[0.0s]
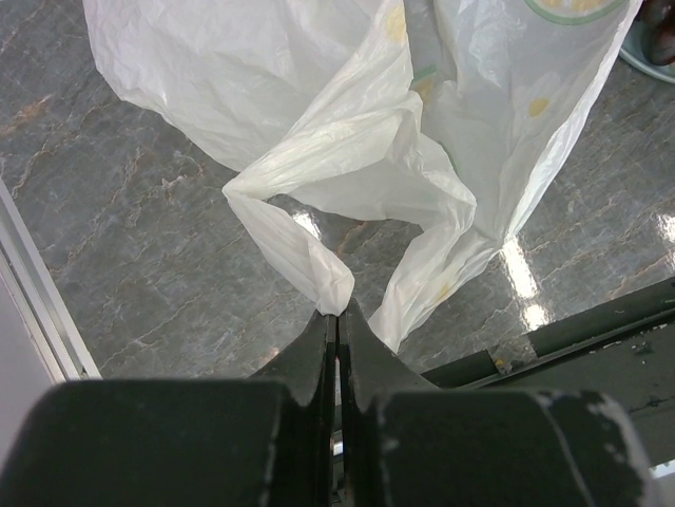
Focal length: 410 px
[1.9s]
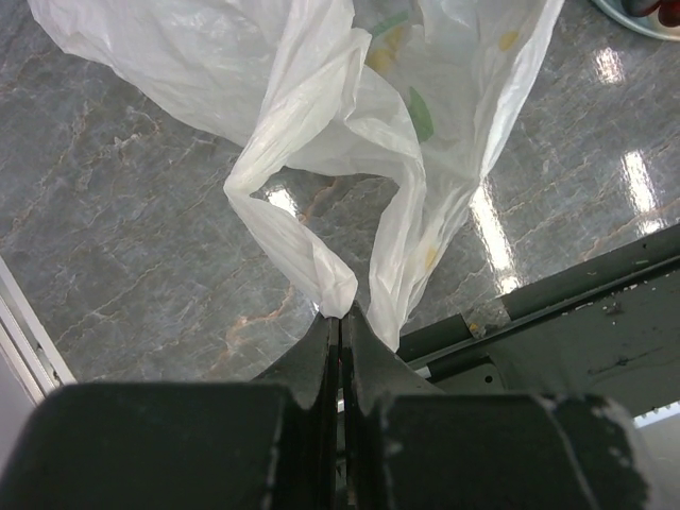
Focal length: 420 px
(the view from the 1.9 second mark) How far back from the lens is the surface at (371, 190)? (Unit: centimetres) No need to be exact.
32
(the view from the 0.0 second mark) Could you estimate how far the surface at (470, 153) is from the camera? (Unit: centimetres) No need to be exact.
26
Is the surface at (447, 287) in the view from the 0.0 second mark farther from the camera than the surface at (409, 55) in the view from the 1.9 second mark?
no
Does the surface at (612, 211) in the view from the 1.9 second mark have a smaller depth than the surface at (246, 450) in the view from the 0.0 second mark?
no
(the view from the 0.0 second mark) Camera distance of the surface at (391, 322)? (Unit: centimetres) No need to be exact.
16
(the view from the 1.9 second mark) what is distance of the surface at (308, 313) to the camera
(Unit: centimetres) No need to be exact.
34
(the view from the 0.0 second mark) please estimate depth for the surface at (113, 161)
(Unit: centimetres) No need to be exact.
33
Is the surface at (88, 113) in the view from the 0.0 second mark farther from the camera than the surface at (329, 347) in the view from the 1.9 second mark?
yes
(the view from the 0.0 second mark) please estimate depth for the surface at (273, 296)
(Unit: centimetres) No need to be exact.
34
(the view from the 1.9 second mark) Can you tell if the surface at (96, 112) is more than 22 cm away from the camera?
yes
